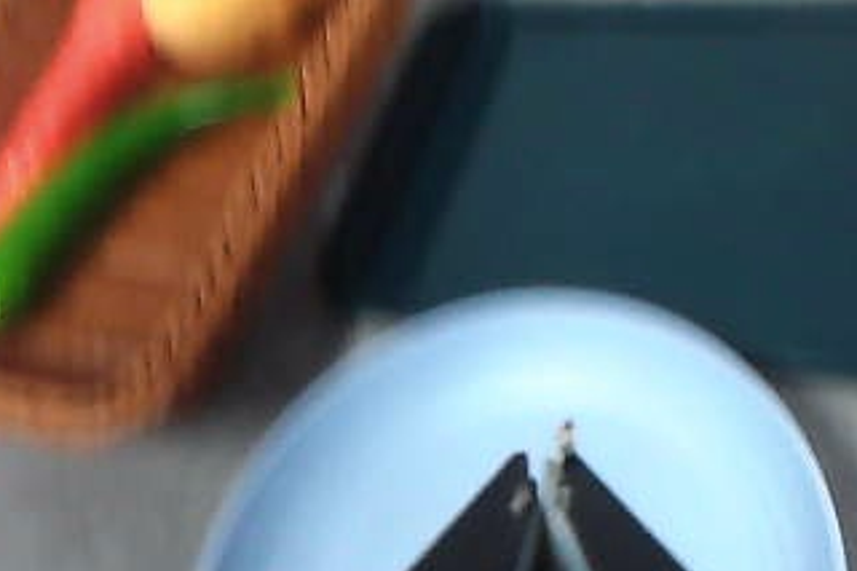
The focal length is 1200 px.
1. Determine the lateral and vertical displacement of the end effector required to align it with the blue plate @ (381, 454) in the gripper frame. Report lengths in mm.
56 millimetres left, then 142 millimetres down.
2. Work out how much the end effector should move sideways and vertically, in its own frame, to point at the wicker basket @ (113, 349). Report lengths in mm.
163 millimetres left, then 128 millimetres down.
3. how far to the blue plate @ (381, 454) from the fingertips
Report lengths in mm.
297 millimetres.
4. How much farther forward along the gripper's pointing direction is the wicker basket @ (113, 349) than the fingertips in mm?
309 millimetres.
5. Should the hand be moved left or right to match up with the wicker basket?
Left.
